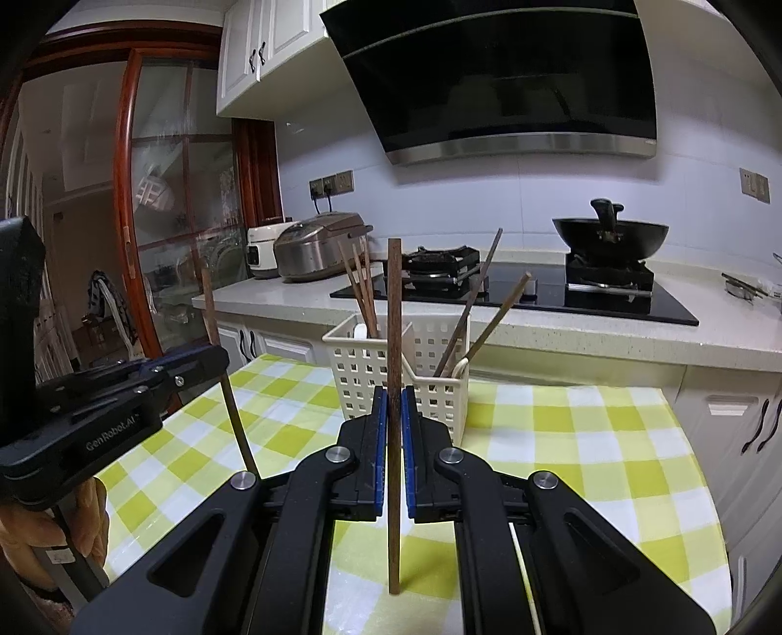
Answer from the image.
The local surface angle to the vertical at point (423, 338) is 2°.
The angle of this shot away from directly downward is 71°.
